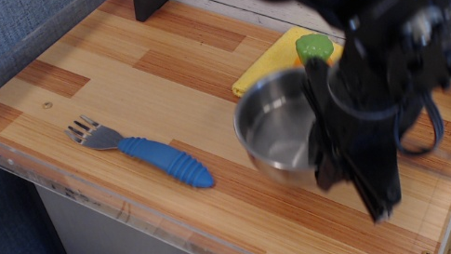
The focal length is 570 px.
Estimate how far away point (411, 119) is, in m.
0.313
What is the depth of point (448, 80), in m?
0.263
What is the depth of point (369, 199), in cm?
31.9
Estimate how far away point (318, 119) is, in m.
0.338
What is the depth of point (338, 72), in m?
0.283
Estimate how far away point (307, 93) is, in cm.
35.8
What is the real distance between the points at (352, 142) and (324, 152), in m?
0.053
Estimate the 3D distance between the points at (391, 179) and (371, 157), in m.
0.016
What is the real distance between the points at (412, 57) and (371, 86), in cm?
3.2
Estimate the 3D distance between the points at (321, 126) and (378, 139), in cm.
3.6
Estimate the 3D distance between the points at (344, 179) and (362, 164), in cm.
2.8
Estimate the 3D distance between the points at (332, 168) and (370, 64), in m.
0.100
